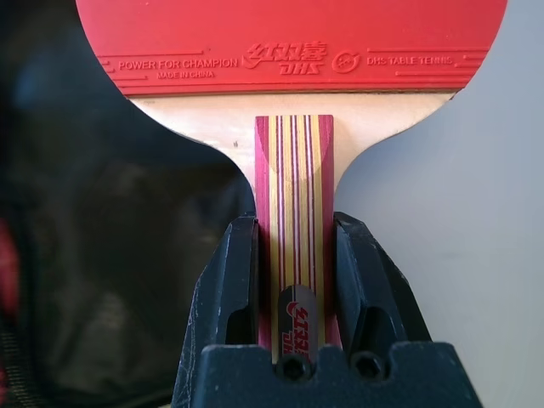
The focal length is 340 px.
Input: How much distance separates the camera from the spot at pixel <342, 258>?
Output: 9.8 centimetres
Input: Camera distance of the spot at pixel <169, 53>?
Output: 10.6 centimetres
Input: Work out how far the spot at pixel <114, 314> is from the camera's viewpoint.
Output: 15.9 centimetres
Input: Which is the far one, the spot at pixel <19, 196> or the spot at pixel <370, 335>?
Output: the spot at pixel <19, 196>
